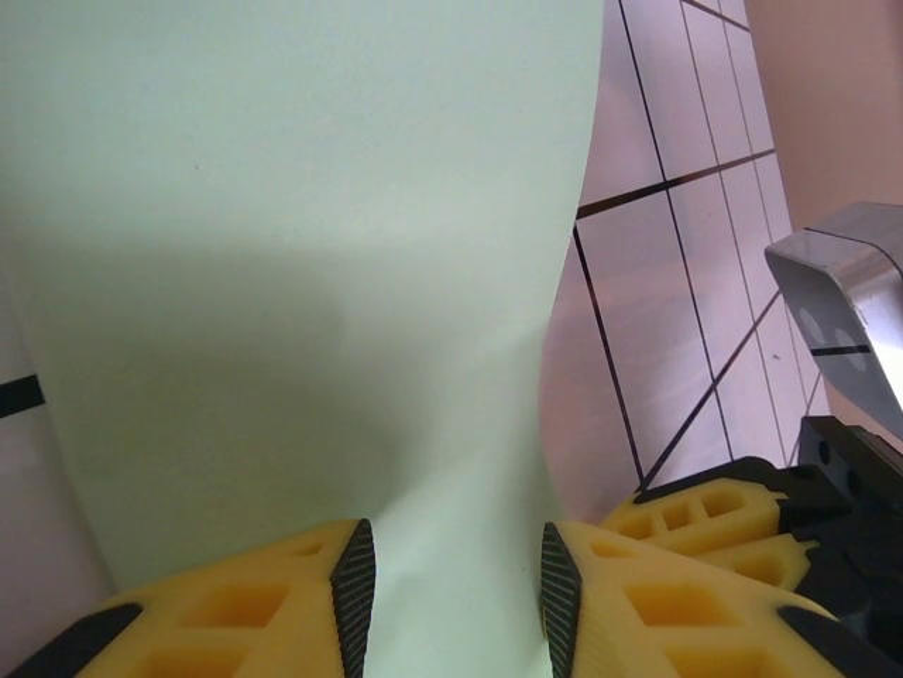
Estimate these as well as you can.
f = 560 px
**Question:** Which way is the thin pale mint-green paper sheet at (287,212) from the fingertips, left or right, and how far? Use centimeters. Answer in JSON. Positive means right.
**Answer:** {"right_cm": -3.3}

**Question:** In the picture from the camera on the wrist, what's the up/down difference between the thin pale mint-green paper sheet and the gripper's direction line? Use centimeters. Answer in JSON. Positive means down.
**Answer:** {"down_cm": -4.7}

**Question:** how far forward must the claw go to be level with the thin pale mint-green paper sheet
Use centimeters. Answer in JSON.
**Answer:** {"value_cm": 3.8}

